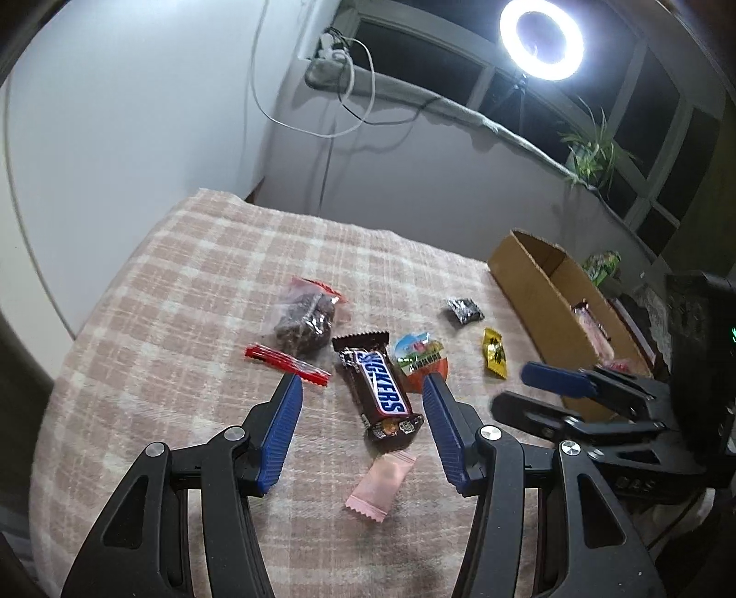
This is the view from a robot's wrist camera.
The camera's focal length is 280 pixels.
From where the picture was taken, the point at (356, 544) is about 0.106m away.
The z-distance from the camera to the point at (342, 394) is 0.169m.
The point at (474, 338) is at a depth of 0.245m.
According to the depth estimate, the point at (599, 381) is 0.137m from the camera.
